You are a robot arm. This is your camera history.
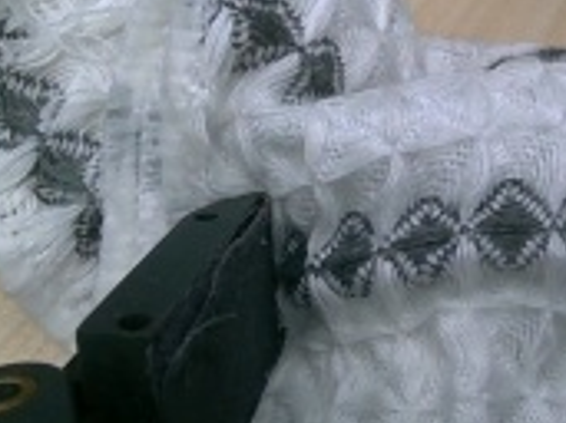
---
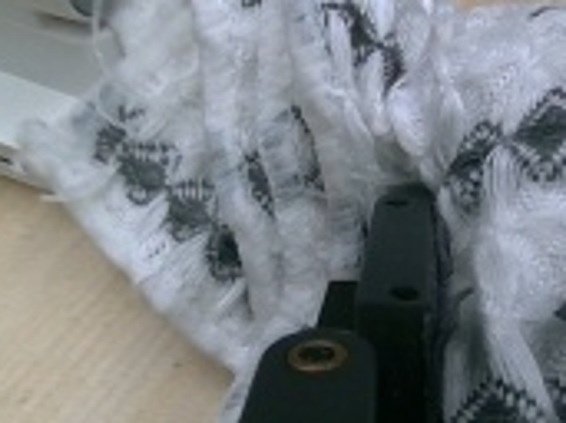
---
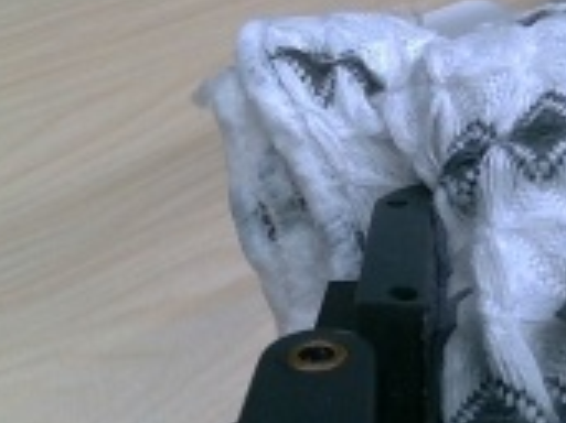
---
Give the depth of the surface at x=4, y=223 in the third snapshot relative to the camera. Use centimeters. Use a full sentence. Looking through the camera, the surface at x=4, y=223 in the third snapshot is about 28.0 cm away.
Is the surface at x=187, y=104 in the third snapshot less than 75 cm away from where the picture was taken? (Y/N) Y
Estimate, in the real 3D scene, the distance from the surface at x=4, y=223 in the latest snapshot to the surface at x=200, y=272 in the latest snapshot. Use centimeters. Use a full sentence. The real-world distance between the surface at x=4, y=223 in the latest snapshot and the surface at x=200, y=272 in the latest snapshot is approximately 7.4 cm.
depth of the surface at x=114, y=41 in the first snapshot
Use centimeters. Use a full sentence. Looking through the camera, the surface at x=114, y=41 in the first snapshot is about 9.9 cm away.
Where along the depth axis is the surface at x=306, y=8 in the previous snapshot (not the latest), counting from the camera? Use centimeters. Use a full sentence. The distance between the camera and the surface at x=306, y=8 in the previous snapshot (not the latest) comes out to 9.6 cm.
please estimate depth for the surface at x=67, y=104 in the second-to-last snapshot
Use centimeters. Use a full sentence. The distance between the lens and the surface at x=67, y=104 in the second-to-last snapshot is 14.9 cm.
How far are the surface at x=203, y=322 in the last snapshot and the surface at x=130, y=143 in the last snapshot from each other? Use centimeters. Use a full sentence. A string stretched from the surface at x=203, y=322 in the last snapshot to the surface at x=130, y=143 in the last snapshot would measure 9.9 cm.
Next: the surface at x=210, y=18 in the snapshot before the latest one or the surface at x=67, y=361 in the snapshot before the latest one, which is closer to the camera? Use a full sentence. Of the surface at x=67, y=361 in the snapshot before the latest one and the surface at x=210, y=18 in the snapshot before the latest one, the one nearer the lens is the surface at x=210, y=18 in the snapshot before the latest one.
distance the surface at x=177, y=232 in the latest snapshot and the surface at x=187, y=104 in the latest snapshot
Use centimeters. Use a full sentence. The segment joining the surface at x=177, y=232 in the latest snapshot and the surface at x=187, y=104 in the latest snapshot has a length of 7.9 cm.
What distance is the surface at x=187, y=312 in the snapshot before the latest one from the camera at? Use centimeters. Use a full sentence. The distance from the camera to the surface at x=187, y=312 in the snapshot before the latest one is 10.6 cm.
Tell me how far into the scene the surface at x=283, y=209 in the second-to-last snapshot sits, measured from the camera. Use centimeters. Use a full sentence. Measured from the camera, the surface at x=283, y=209 in the second-to-last snapshot is 9.8 cm away.
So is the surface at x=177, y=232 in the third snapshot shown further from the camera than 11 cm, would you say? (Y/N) Y
